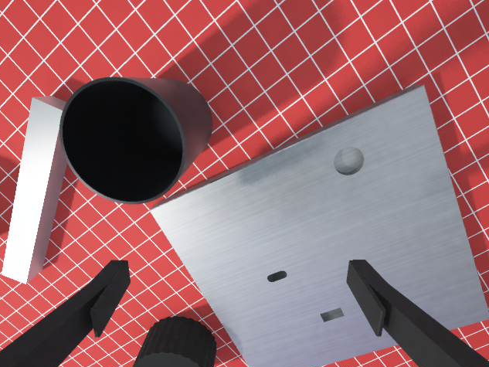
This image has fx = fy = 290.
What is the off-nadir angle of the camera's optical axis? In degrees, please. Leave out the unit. 20
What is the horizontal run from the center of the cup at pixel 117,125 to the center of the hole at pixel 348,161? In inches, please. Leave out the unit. 4.1
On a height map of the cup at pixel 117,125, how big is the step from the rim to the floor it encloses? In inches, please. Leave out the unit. 2.5
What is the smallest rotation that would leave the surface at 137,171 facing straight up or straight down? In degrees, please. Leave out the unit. 90
